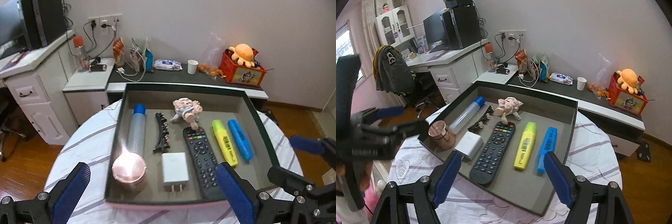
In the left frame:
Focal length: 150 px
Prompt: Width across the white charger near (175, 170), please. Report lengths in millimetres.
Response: 40

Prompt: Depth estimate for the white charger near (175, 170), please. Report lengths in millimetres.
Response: 220

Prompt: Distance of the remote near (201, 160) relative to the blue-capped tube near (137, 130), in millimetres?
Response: 124

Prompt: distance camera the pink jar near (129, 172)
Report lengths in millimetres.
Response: 188

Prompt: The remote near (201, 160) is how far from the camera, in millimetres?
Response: 238

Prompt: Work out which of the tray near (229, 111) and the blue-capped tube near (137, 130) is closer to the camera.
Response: blue-capped tube

